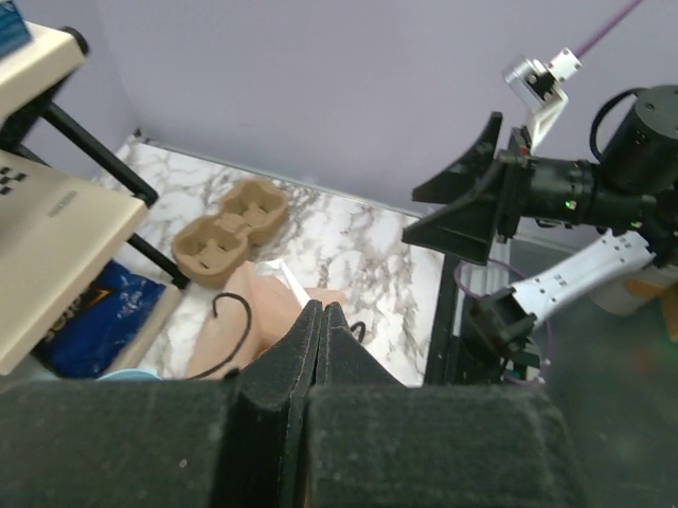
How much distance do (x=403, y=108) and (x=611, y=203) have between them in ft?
1.436

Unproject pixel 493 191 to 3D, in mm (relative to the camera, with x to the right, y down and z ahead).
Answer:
(123, -55, 336)

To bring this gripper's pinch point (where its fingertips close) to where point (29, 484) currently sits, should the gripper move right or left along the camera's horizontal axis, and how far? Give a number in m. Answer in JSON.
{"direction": "left", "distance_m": 0.016}

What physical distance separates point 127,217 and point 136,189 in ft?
0.160

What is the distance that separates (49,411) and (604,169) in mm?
402

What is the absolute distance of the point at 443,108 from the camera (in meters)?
0.691

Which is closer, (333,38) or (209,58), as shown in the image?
(333,38)

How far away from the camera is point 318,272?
29.49 inches

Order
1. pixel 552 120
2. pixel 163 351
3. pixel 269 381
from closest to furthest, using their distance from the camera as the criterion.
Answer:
1. pixel 269 381
2. pixel 552 120
3. pixel 163 351

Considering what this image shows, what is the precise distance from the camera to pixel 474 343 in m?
0.656

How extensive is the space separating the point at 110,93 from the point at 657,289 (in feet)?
3.486

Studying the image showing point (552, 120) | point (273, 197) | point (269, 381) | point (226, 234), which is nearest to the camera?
point (269, 381)

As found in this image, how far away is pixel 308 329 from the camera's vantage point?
0.372 feet

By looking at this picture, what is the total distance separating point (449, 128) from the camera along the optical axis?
0.716 m

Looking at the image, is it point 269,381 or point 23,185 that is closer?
point 269,381

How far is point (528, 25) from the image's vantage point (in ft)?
1.839

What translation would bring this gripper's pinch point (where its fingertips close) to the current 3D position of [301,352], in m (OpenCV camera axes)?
(-0.003, 0.003, -0.053)

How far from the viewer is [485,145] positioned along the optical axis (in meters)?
0.421

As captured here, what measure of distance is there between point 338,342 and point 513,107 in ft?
2.202

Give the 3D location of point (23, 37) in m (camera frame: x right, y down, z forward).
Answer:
(-0.249, -0.173, 0.322)

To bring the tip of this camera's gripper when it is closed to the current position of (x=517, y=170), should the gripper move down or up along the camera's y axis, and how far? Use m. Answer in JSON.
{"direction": "up", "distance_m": 0.087}

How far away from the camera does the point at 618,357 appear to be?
702 mm

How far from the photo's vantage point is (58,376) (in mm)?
550

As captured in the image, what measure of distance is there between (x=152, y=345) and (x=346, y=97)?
1.715ft

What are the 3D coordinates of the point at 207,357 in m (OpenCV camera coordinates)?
(-0.132, 0.096, 0.406)

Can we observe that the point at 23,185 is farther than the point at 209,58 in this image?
No

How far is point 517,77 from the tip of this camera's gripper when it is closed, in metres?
0.284
